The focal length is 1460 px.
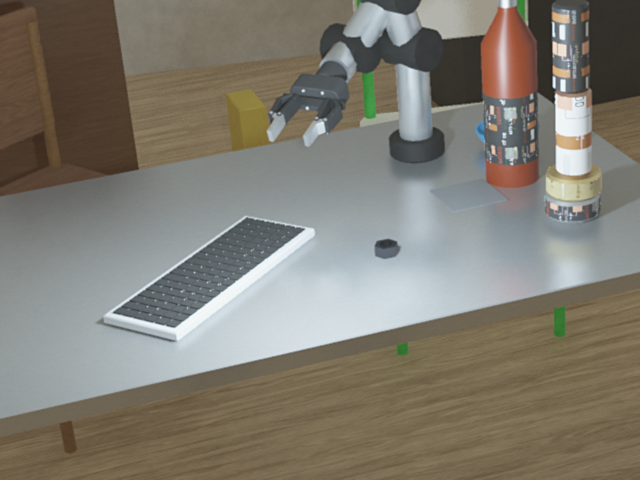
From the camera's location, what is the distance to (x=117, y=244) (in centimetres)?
230.7

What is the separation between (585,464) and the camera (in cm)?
300.5

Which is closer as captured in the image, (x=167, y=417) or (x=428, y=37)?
(x=428, y=37)

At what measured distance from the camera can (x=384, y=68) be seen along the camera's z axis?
533.8cm

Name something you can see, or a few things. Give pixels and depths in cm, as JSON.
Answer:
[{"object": "nut", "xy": [386, 248], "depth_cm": 217.5}]

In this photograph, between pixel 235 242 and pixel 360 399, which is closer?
pixel 235 242

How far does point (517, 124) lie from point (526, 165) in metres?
0.075

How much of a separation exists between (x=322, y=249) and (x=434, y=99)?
2.803 meters

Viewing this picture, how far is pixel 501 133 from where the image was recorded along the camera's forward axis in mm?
2339

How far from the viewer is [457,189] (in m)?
2.383

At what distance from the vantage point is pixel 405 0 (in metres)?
2.358

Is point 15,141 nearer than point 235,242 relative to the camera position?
No

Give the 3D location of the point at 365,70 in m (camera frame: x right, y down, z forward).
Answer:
(0.076, -0.284, 2.446)

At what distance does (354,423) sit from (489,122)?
107.1 cm

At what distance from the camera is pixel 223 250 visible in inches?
87.43

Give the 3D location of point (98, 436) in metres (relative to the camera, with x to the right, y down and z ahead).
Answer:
(-0.495, 0.439, 3.256)

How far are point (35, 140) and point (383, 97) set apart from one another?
174.1 centimetres

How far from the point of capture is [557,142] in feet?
7.271
